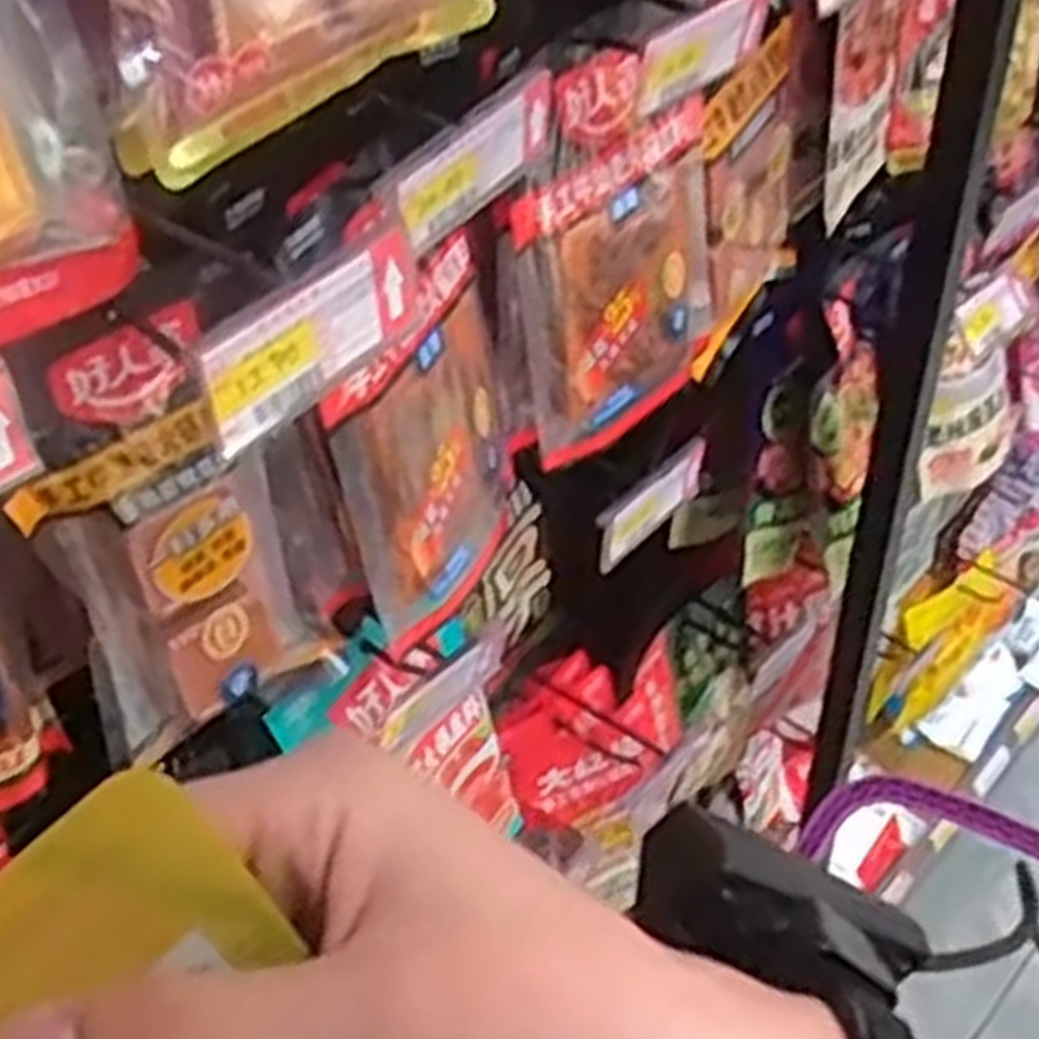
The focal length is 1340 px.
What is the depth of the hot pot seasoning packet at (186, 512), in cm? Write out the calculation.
Edge pixels: (77, 324), (248, 692)
Real size ≈ 18.2 cm
Size in pixels = √((248 − 77)² + (692 − 324)²) = 406 px
Depth = focal length × real size / size in pixels = 1340 × 18.2 / 406 = 60.1 cm
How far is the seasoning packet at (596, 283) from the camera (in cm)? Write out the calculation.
Edge pixels: (593, 53), (609, 445)
Real size ≈ 22.5 cm
Size in pixels = √((609 − 593)² + (445 − 53)²) = 392 px
Depth = focal length × real size / size in pixels = 1340 × 22.5 / 392 = 76.9 cm
